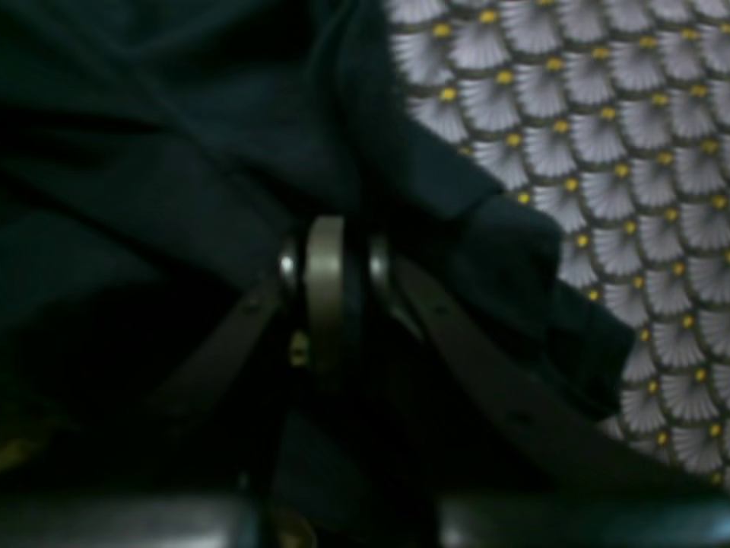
[request] Figure out the depth difference between the spot at <576, 293> and the closer spot at <14, 94>
[reply] Roughly 0.082 meters.
[request] Using depth, how far is the spot at <576, 293> from the spot at <588, 51>?
[reply] Roughly 0.117 meters.
[request] What's the extra depth of the spot at <484, 151> beyond the spot at <81, 180>?
[reply] Roughly 0.072 meters.
[request] farther from camera: the spot at <588, 51> than the spot at <48, 103>? True or false?
[reply] True.
[request] Tell me the distance from the viewpoint to the spot at <76, 145>.
[reply] Roughly 0.125 meters.
